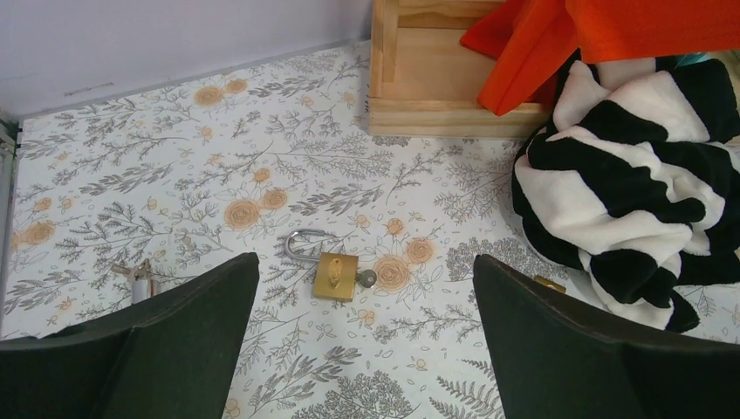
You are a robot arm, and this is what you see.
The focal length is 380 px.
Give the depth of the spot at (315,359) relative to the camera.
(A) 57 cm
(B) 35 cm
B
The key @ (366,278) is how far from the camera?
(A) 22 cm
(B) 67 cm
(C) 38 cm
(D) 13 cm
C
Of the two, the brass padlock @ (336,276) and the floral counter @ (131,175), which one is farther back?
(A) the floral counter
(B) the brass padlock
A
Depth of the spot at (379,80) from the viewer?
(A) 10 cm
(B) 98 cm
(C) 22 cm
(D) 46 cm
D
